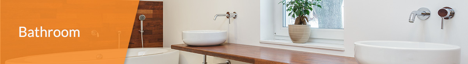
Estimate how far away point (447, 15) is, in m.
1.342
